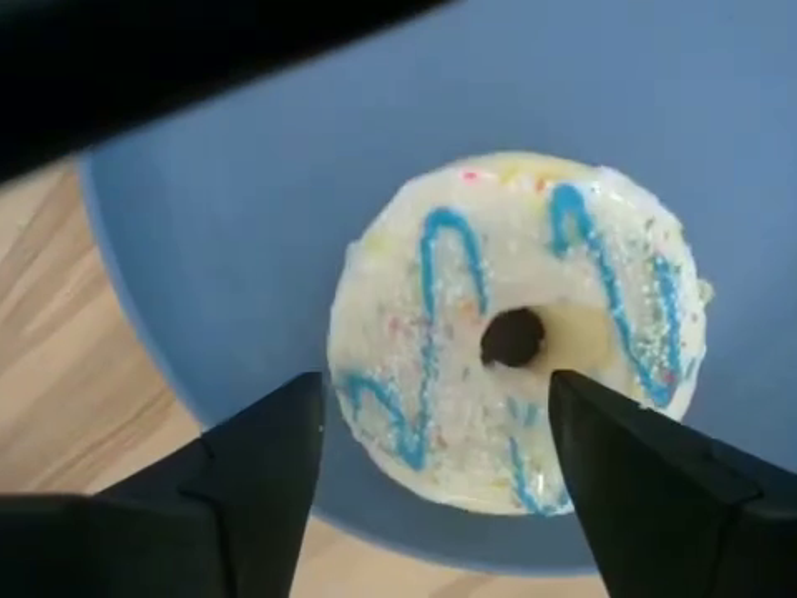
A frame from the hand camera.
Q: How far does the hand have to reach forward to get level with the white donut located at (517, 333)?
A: Still 10mm.
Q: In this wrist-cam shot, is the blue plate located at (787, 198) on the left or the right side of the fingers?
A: That's right.
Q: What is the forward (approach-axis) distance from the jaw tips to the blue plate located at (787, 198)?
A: Still 41mm.
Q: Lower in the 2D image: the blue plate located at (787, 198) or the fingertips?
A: In the 2D image, the fingertips appear lower than the blue plate located at (787, 198).
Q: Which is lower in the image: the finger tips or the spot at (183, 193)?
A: In the image, the finger tips appear lower than the spot at (183, 193).
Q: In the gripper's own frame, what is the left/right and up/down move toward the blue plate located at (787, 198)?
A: Shift 91mm right and 35mm up.
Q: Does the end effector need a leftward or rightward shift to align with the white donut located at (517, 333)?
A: Hmm, right.
